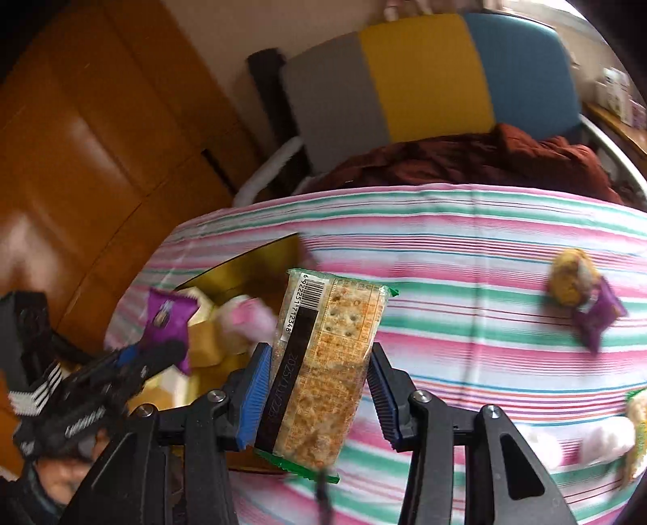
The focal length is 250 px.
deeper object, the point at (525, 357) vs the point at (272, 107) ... point at (272, 107)
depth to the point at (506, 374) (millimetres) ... 164
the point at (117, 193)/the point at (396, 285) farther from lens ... point at (117, 193)
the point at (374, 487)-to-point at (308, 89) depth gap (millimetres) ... 606
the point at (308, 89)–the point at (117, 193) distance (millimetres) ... 872
